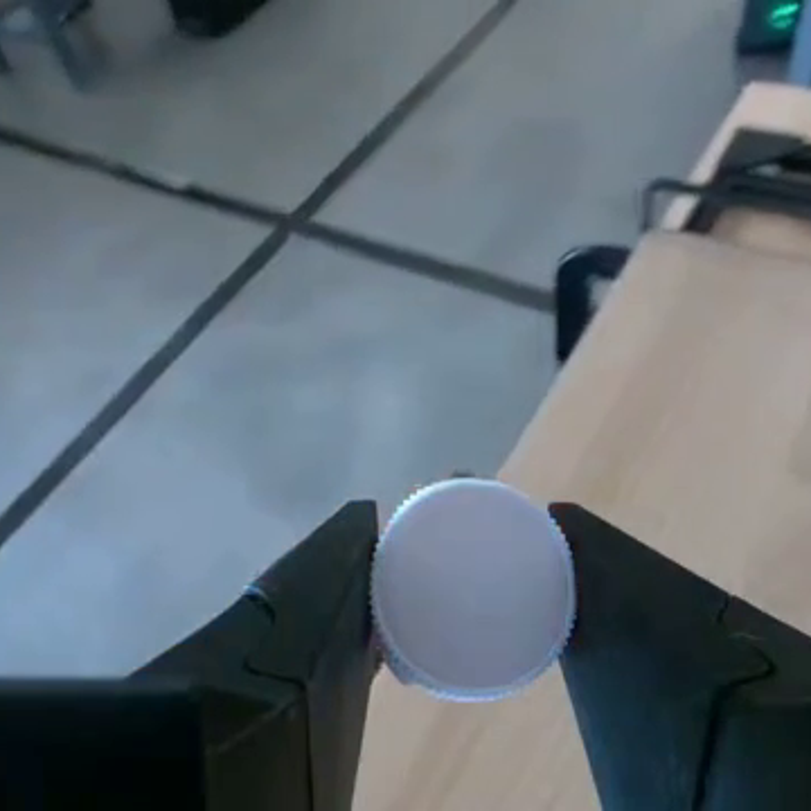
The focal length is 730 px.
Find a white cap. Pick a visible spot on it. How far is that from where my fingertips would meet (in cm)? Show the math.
Where the fingertips would meet: pixel (475, 539), depth ≈ 11.0 cm
White cap: pixel (471, 595), depth ≈ 8.8 cm
Ahead = object depth - fingertip depth = 8.8 - 11.0 = -2.2 cm
Right of the fingertips ≈ -0.2 cm
Down from the fingertips ≈ 0.3 cm
Distance = sqrt(ahead^2 + right^2 + down^2) = sqrt((-2.2)^2 + (-0.2)^2 + 0.3^2) = 2.2 cm
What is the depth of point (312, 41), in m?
2.783
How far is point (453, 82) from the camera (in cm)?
244.2
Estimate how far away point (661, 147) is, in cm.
203.0
